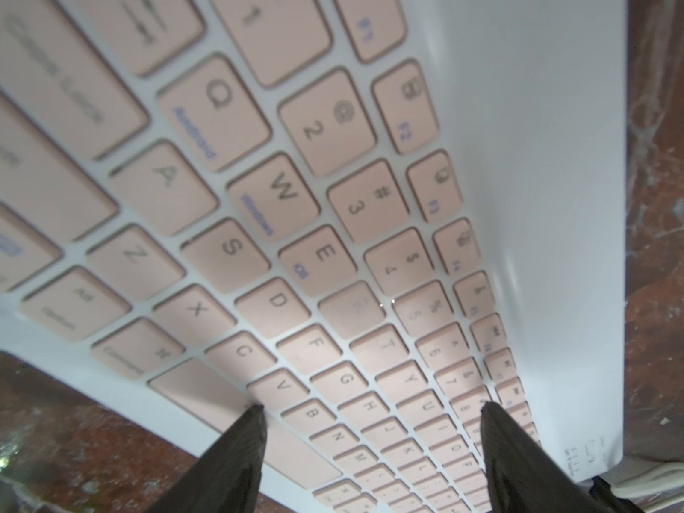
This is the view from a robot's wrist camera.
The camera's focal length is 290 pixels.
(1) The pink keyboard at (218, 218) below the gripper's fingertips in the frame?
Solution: No.
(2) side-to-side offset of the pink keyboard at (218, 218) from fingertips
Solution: About 3.2 centimetres left, I think.
